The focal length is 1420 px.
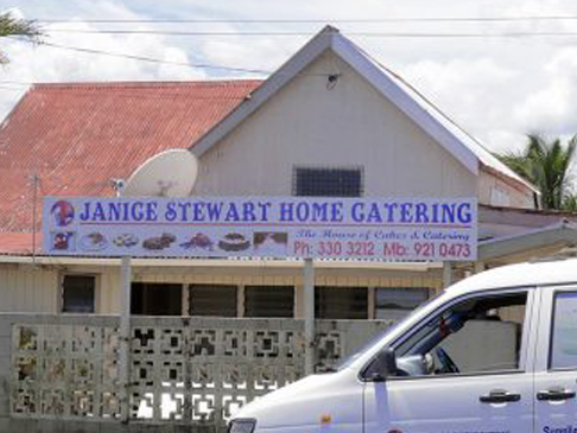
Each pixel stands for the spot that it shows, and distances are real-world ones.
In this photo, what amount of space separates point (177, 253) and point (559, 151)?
30.8 metres

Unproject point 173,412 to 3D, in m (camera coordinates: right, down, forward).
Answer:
(-1.19, 2.05, 15.02)

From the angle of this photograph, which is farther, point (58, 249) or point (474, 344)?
point (58, 249)

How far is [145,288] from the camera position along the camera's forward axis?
22.5 meters

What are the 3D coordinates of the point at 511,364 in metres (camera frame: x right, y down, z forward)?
(1.41, 0.94, 8.94)

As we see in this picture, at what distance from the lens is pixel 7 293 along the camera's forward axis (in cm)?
2269

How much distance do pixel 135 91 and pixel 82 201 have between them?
13398mm

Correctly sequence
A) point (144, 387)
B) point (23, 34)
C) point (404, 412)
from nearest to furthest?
1. point (404, 412)
2. point (144, 387)
3. point (23, 34)

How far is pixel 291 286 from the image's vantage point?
21.8m

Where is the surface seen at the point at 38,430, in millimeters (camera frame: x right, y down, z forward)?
(-2634, 2256, 15260)

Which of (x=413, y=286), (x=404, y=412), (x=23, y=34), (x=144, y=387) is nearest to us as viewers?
(x=404, y=412)

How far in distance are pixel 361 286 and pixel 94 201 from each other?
7.19 meters

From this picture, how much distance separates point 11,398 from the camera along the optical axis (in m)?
15.3

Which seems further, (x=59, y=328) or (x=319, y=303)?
(x=319, y=303)

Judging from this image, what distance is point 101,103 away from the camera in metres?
28.1

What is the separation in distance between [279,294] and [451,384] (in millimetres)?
13106

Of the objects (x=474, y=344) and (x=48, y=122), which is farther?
(x=48, y=122)

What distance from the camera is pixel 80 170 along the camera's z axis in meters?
26.0

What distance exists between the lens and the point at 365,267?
20.8 meters

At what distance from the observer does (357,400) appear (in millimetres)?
9007

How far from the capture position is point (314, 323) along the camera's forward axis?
47.8ft

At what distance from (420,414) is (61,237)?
288 inches

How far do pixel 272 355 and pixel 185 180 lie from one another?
428 cm
